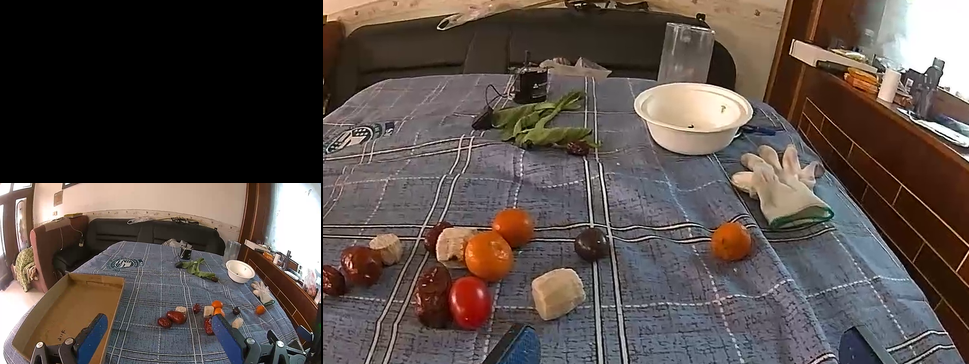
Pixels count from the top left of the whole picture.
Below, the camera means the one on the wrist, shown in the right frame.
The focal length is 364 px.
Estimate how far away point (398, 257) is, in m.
0.21
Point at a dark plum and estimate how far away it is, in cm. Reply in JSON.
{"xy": [592, 244], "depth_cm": 25.8}
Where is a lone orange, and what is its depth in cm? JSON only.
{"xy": [731, 241], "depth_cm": 27.6}
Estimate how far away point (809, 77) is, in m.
1.07
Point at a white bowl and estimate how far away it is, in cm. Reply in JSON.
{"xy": [693, 118], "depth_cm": 48.6}
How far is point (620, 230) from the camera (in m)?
0.30
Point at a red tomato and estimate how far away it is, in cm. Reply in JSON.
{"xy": [471, 302], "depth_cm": 18.1}
